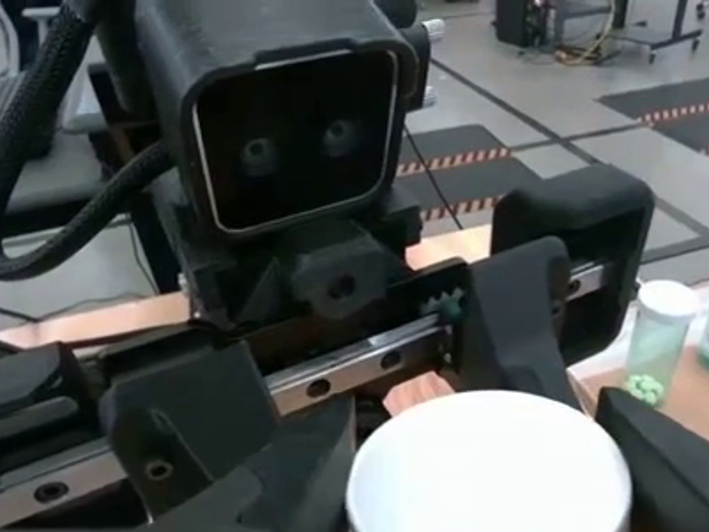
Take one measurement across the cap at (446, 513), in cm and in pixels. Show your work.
Physical size: about 3.8 cm
Opposite edges: (347, 513), (630, 513)
Apparent size = 630 - 347 = 283 px
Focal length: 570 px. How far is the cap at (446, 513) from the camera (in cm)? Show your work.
Depth = focal length * physical size / apparent size = 570 * 3.8 / 283 = 7.7 cm
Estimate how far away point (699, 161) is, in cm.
247.9
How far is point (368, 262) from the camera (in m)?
0.13
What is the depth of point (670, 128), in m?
2.74
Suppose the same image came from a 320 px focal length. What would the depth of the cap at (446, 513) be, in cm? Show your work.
Depth = focal length * physical size / apparent size = 320 * 3.8 / 283 = 4.3 cm
